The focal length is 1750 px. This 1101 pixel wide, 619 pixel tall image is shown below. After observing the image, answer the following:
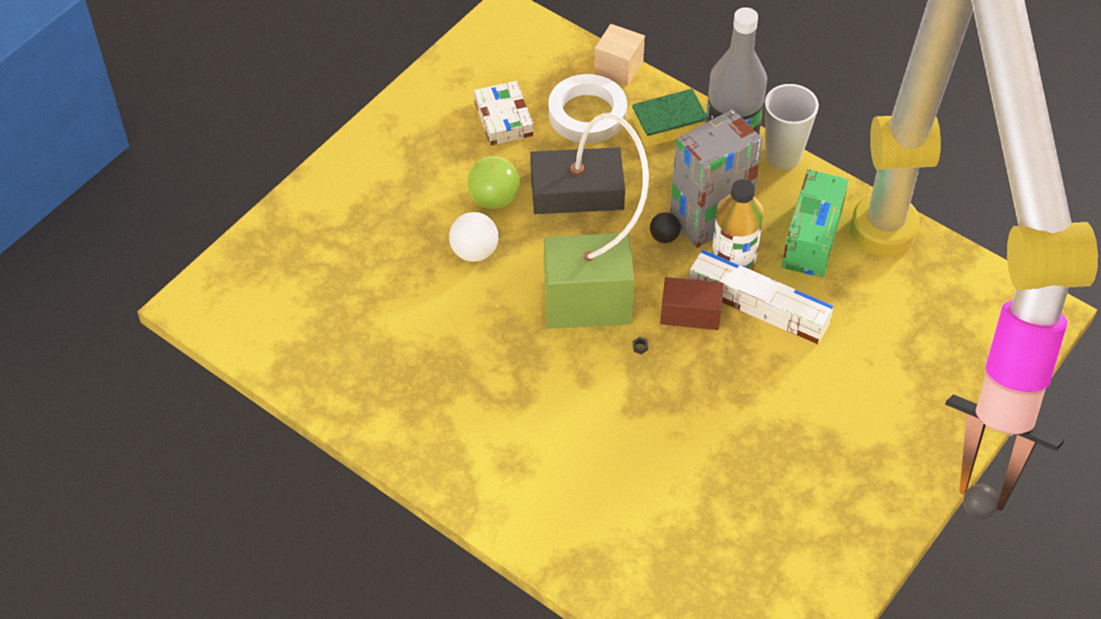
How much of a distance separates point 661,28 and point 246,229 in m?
1.555

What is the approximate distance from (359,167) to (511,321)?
349 mm

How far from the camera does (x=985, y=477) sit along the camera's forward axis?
3.110m

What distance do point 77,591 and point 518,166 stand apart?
1.130 meters

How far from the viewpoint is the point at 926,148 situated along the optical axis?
2243 mm

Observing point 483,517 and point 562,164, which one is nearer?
point 483,517

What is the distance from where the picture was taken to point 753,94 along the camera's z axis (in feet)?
7.627

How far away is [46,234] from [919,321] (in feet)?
6.060

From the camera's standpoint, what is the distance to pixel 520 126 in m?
2.508

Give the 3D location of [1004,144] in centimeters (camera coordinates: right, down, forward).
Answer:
(48.3, -17.6, 186.7)

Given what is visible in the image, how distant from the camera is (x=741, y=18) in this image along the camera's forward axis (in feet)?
7.383

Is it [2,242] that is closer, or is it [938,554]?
[938,554]

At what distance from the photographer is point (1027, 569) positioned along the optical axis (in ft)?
9.856

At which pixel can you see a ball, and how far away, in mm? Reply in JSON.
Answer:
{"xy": [981, 501], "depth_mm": 1996}

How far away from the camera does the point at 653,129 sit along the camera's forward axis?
2.500m

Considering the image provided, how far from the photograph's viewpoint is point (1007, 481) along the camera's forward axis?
198.1 cm

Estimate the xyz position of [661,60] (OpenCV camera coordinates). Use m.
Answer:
(0.235, -0.525, 3.700)

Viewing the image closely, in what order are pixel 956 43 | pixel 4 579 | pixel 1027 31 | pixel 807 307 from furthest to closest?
1. pixel 4 579
2. pixel 807 307
3. pixel 956 43
4. pixel 1027 31
